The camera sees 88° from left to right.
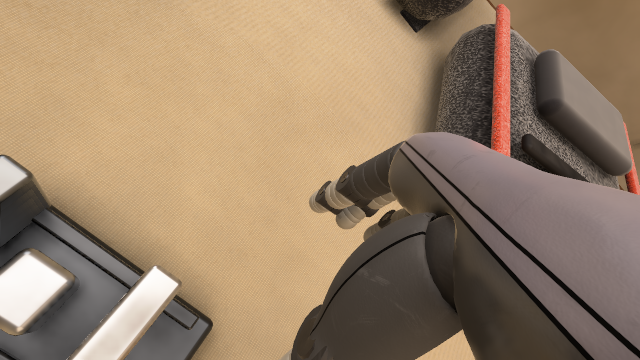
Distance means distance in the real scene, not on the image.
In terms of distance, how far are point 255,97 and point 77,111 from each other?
21.0 centimetres

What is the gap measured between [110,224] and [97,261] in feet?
0.19

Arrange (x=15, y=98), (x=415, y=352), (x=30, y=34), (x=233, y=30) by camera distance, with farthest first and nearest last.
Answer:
(x=233, y=30) → (x=30, y=34) → (x=15, y=98) → (x=415, y=352)

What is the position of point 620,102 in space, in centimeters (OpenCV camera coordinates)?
(182.4, -47.0, 202.8)

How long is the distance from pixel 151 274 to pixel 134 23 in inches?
13.37

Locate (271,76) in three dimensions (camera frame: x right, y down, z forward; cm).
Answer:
(-7.3, -15.6, 50.3)

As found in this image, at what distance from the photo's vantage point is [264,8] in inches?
21.23

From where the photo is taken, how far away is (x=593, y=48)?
74.96 inches

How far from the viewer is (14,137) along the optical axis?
1.061 feet

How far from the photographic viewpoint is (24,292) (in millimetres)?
234

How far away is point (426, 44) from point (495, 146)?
394 mm

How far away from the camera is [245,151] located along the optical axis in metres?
0.44

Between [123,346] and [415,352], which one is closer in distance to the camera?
[415,352]

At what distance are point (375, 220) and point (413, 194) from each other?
42.4 centimetres

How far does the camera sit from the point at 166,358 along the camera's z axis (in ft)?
1.00

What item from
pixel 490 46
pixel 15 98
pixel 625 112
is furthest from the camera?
pixel 625 112

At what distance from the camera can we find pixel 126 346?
8.71 inches

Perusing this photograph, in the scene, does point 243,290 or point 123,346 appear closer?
point 123,346

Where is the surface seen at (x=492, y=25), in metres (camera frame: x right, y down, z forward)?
(0.338, -0.303, 0.655)

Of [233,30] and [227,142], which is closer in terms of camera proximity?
[227,142]

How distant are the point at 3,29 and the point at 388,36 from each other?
59.5 centimetres

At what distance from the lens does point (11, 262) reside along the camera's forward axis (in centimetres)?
23.7

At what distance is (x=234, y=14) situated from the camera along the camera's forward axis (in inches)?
19.88
